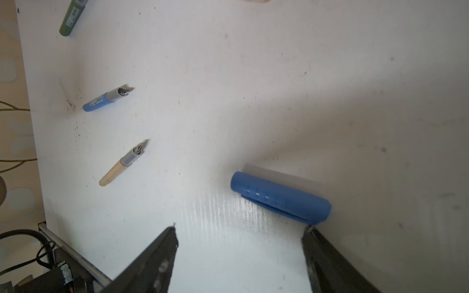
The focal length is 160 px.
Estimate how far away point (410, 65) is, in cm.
6.9
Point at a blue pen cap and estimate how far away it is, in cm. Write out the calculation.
Position in the image: (289, 202)
Edge pixels: (231, 181), (328, 216)
Size in pixels = √((328 - 231)² + (216 - 181)²) = 103 px
Physical size ≈ 5.8 cm
Depth = focal length · physical size / size in pixels = 160 · 5.8 / 103 = 9.0 cm
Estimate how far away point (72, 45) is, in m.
0.256
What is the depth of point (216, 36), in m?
0.117
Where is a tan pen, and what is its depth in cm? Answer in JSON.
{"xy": [126, 161], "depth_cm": 18.1}
